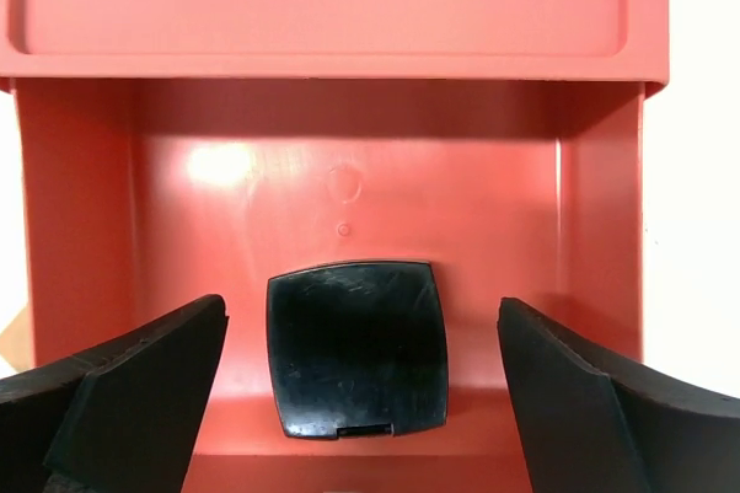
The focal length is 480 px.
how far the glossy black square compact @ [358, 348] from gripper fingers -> 1.4 in
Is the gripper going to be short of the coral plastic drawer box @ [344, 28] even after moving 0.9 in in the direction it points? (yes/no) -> yes
